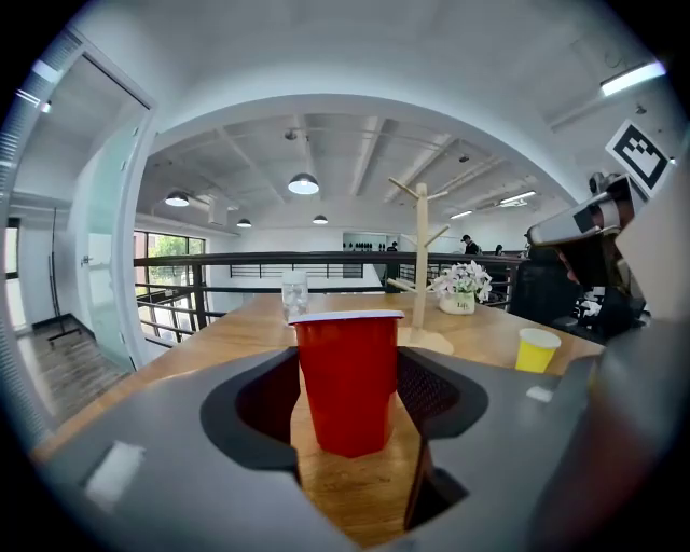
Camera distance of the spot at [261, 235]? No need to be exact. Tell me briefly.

It's 6.3 m away.

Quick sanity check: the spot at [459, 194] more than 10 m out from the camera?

no

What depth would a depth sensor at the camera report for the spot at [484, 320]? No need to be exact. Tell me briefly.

About 0.4 m from the camera.

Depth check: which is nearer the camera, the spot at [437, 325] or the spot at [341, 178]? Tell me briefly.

It looks like the spot at [437, 325] is nearer.

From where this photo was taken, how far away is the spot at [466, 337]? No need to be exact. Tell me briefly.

Somewhere near 0.3 m.

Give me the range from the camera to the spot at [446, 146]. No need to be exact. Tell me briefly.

Around 2.7 m.

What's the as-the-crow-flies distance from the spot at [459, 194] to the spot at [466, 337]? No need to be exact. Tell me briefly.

It comes to 6.6 m.

